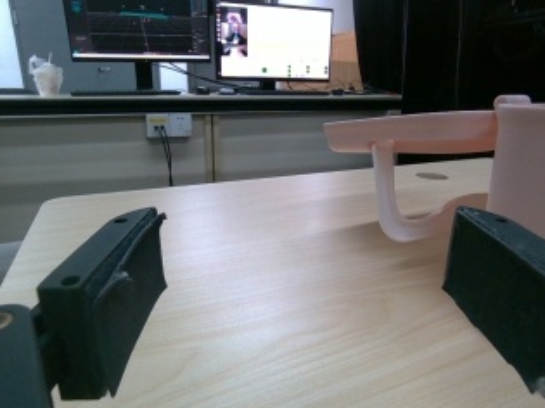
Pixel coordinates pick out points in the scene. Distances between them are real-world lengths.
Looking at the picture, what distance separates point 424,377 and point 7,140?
1.095 m

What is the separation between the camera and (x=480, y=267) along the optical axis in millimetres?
87

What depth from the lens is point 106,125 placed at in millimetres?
1027

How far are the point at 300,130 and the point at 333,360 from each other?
1084 mm

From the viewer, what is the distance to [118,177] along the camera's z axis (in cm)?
107.2

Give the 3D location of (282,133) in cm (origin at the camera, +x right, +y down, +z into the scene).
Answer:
(3.3, -22.8, 122.6)

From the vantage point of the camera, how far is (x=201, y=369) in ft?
0.662

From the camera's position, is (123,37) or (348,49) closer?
(123,37)

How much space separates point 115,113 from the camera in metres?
1.018

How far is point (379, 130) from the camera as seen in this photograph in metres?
0.320

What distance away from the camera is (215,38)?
1.306 meters

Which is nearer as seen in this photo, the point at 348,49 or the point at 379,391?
the point at 379,391

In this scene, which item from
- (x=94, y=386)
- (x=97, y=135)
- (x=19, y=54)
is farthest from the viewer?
(x=19, y=54)

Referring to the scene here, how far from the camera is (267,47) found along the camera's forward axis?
138.6 centimetres

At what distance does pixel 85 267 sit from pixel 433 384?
19.4cm

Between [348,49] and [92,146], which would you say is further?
[348,49]

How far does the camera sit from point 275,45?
1.397m

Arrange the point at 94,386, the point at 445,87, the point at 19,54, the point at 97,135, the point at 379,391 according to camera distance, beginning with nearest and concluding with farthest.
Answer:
the point at 94,386 → the point at 379,391 → the point at 97,135 → the point at 445,87 → the point at 19,54

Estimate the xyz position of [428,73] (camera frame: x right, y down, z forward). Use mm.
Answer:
(566, -476, 1372)

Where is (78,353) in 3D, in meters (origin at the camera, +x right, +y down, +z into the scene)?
(-0.035, 0.027, 0.066)

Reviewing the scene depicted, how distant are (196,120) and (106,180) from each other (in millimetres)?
311

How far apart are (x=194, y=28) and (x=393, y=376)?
4.341 feet

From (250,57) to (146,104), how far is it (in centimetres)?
50.1
